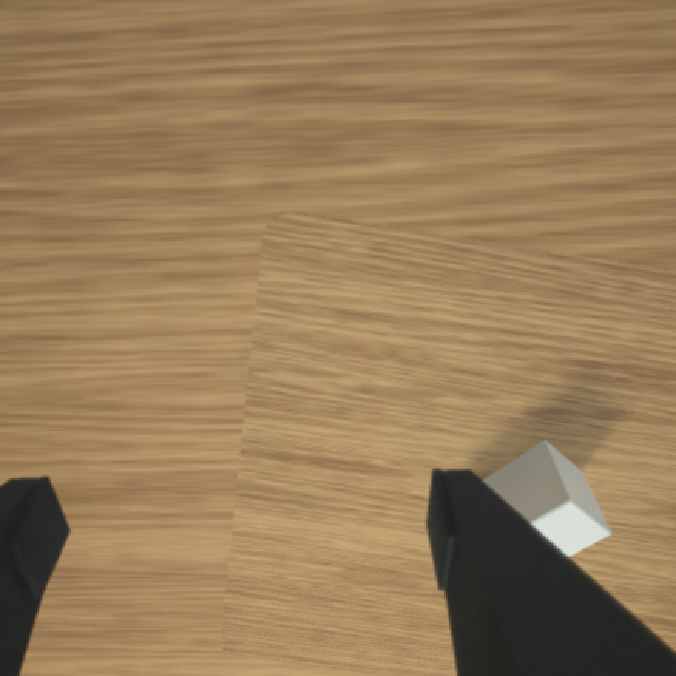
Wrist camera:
Let me know the depth of the surface at (76,547). (in cm) -> I'd say 33.0 centimetres.
How far forward must the end effector still travel before its fingertips come level with the block at (551,497), in cm? -> 9.1 centimetres from the fingertips.
How far in the gripper's pointing direction does the surface at (133,8) lie beyond the fingertips, in cm? -> Approx. 13.5 centimetres.
Fingertips to the surface at (16,255), what's the distance, in cm? -> 17.6 centimetres from the fingertips.
What is the lateral distance, with direction, from the gripper tips to the surface at (133,8), in cm? -> Close to 4.6 centimetres left.
From the jaws, how far left or right is the block at (551,497), in cm? -> About 11.8 centimetres right.
can u tell if the surface at (76,547) is left or right of gripper -> Left, no doubt.
